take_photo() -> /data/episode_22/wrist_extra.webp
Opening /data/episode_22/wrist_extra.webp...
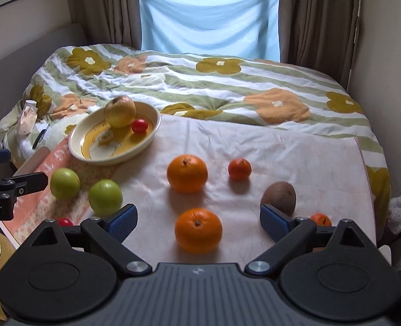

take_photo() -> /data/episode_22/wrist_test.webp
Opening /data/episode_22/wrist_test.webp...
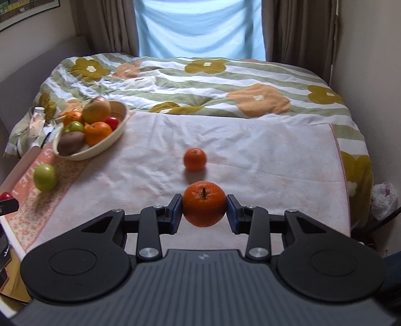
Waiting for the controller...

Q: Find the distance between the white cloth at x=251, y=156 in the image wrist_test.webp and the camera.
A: approx. 30.3 centimetres
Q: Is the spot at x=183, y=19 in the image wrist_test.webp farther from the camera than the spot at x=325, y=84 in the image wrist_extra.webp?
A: yes
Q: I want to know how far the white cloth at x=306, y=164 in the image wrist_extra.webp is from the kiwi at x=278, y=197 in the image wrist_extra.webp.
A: approx. 12.5 centimetres
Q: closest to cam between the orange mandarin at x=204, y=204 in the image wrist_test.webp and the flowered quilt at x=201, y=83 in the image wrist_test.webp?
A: the orange mandarin
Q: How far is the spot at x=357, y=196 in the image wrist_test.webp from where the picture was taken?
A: approx. 42.4 centimetres
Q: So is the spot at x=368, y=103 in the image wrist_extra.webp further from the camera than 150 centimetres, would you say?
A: no
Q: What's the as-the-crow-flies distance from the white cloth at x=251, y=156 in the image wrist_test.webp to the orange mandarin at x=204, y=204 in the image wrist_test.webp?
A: approx. 20.3 centimetres
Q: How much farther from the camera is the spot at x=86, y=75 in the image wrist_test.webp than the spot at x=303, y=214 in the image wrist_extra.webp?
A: 76.4 centimetres
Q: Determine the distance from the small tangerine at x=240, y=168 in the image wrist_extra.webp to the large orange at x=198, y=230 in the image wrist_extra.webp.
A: approx. 12.6 centimetres
